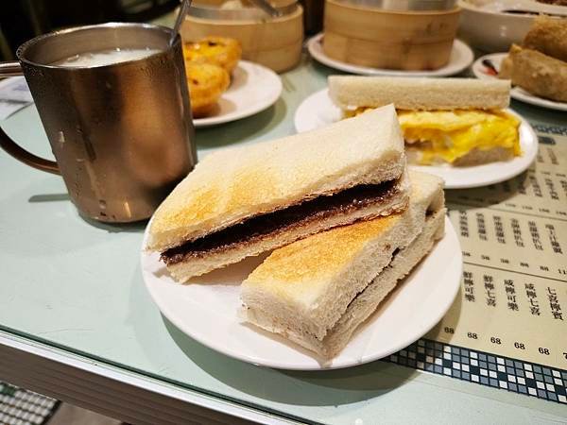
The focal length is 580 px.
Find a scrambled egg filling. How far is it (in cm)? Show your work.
Pixel: (455, 132)
Edges: (346, 115), (518, 136)
Size in pixels = √((518 − 346)² + (136 − 115)²) = 173 px
Physical size ≈ 12.0 cm
Distance from the camera = focal length × physical size / size in pixels = 580 × 12.0 / 173 = 40.2 cm
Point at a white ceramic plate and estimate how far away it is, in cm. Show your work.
Pixel: (269, 348)
Edges: (164, 314), (451, 303)
Size in pixels = √((451 − 164)² + (314 − 303)²) = 287 px
Physical size ≈ 13.6 cm
Distance from the camera = focal length × physical size / size in pixels = 580 × 13.6 / 287 = 27.5 cm
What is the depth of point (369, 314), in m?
0.28
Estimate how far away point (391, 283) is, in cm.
29.0
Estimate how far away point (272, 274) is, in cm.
27.2
